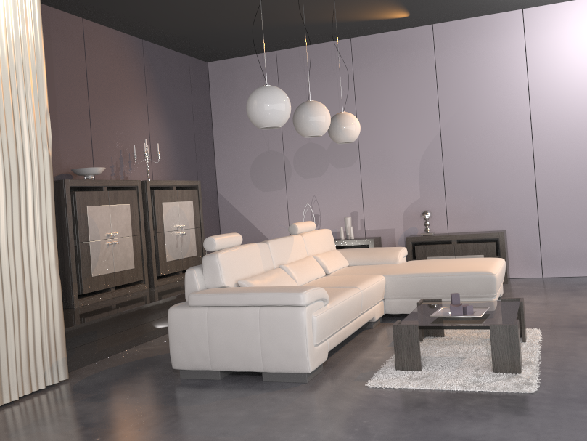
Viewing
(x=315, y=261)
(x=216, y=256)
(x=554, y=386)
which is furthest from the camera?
(x=315, y=261)

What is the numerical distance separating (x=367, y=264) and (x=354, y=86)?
108 inches

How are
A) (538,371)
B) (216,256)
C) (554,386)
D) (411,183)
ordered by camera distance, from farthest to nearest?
1. (411,183)
2. (216,256)
3. (538,371)
4. (554,386)

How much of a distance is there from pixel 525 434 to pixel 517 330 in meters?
0.91

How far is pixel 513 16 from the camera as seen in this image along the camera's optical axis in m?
7.12

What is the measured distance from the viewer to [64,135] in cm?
595

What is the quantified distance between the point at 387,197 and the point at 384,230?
0.40 metres

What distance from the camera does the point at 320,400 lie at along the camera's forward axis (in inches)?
133

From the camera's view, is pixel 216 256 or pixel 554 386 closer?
pixel 554 386

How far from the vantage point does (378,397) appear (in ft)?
11.0

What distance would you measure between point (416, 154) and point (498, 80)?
123 centimetres

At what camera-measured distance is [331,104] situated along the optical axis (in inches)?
313

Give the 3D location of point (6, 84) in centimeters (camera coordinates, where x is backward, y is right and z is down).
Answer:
(-385, -173, -82)

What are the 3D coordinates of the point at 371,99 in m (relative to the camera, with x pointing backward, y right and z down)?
(-7.77, 0.95, -1.46)

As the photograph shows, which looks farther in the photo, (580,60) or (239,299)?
(580,60)

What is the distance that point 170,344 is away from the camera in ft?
13.2

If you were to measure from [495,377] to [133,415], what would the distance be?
76.4 inches

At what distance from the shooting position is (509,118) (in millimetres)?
7197

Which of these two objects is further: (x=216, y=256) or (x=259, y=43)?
(x=259, y=43)

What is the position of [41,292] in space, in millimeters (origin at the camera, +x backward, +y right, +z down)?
(-4041, -1573, 448)

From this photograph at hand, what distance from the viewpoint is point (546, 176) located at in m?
7.09

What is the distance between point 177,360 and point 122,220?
7.77 ft

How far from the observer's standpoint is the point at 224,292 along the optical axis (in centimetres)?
390
